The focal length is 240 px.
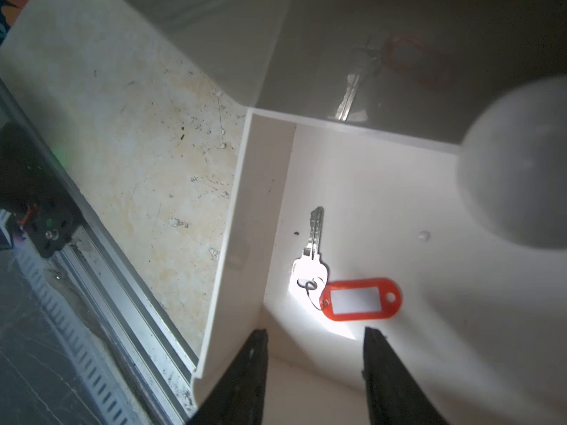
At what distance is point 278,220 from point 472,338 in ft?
0.422

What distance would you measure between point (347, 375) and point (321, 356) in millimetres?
19

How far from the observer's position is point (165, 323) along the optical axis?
293mm

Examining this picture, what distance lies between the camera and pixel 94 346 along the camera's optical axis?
319 mm

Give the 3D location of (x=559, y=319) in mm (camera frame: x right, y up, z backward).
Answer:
(142, -52, -108)

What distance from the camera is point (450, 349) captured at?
125mm

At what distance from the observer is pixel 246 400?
0.077 metres

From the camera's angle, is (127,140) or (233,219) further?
(127,140)

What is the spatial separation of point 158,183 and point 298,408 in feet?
0.895

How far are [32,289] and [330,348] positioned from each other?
41.8 cm

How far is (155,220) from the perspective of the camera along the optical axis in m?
0.309

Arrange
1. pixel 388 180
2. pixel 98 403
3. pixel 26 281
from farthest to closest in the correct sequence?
pixel 26 281 > pixel 98 403 > pixel 388 180

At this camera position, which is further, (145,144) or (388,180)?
(145,144)

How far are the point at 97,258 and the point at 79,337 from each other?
0.091 meters

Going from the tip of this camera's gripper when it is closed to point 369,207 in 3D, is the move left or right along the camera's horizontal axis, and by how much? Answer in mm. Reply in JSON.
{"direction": "right", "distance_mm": 43}

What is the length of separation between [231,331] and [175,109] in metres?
0.269

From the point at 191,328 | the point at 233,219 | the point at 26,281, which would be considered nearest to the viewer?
the point at 233,219

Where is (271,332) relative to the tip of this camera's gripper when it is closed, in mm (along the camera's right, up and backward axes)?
(-18, -27, -69)

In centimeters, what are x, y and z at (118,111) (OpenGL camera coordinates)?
(-21.7, 12.7, -34.0)

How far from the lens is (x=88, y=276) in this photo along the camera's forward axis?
0.335 m

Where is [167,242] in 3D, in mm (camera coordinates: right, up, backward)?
(-136, -33, -301)

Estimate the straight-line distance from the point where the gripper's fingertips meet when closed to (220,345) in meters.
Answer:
0.055

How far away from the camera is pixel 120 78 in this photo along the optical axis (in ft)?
1.123

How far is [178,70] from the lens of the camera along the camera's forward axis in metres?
0.308

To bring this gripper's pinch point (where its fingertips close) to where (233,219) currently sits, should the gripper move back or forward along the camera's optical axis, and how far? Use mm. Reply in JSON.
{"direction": "forward", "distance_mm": 19}

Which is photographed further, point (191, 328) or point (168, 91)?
point (168, 91)

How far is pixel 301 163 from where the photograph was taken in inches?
6.18
